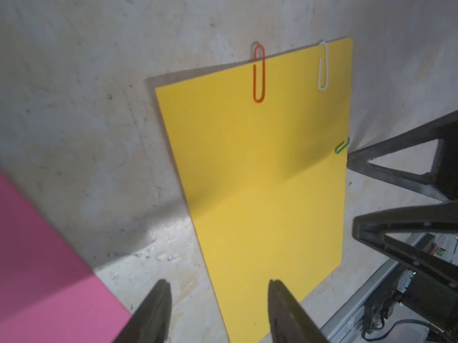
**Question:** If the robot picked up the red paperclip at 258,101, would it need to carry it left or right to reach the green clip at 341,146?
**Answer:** right

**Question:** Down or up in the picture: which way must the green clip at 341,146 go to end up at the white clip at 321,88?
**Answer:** up

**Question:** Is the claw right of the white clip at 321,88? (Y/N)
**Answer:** N

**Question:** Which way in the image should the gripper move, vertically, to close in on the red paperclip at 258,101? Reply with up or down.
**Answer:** up

